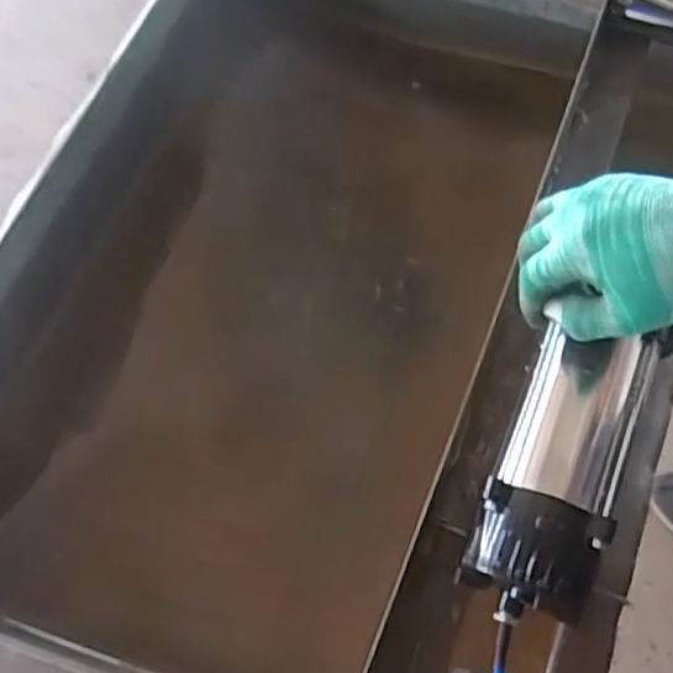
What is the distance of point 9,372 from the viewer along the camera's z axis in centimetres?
83.1

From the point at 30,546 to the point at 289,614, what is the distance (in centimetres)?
24.5

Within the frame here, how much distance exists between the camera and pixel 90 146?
2.626 feet

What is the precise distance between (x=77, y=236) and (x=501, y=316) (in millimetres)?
432

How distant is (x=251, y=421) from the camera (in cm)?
87.2

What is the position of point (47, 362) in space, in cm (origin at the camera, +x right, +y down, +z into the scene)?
(-26.0, 2.6, 84.0)

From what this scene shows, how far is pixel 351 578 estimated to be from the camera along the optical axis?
835 mm

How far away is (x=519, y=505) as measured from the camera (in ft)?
1.590

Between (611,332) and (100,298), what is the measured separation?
0.548 m

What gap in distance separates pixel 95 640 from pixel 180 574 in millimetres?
89

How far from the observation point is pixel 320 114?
853 millimetres

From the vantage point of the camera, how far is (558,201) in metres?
0.491

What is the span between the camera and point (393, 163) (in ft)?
2.807

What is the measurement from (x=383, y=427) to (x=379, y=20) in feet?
1.481

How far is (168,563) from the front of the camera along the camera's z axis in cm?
83.4

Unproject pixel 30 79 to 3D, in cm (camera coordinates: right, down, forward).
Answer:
(-59.8, -52.8, 184.7)

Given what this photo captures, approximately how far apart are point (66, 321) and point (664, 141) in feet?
2.115

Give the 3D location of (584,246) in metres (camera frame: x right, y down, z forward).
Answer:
(0.145, -0.052, 0.442)
